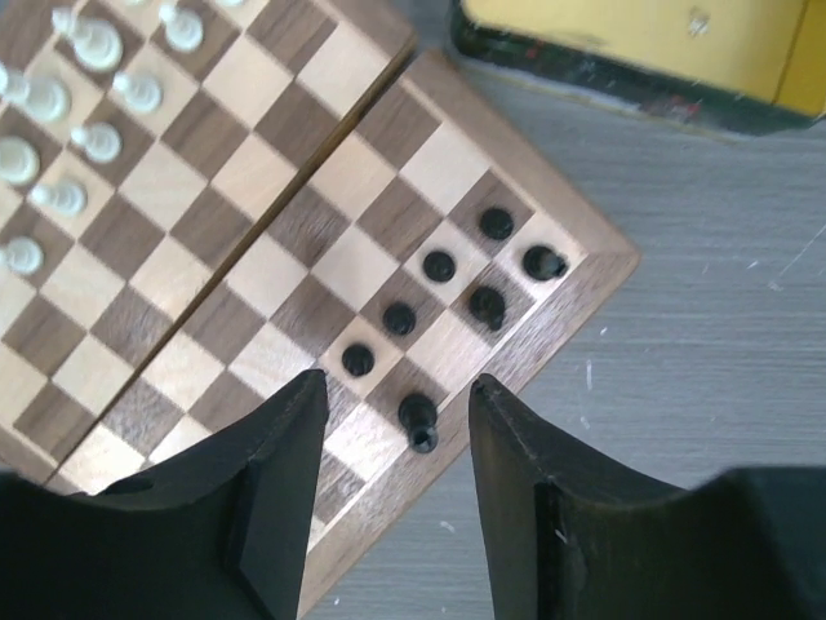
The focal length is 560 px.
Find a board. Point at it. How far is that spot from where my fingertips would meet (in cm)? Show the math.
Where the fingertips would meet: at (393, 385), depth ≈ 14.9 cm
Board: at (433, 162), depth ≈ 25.7 cm
Forward = object depth - fingertip depth = 25.7 - 14.9 = 10.8 cm
Right of the fingertips ≈ 1.6 cm
Down from the fingertips ≈ -8.9 cm
Total distance = √(forward² + right² + down²) = √(10.8² + 1.6² + (-8.9)²) = 14.1 cm
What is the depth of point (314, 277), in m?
0.263
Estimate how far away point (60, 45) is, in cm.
24.4
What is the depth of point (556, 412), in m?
0.304
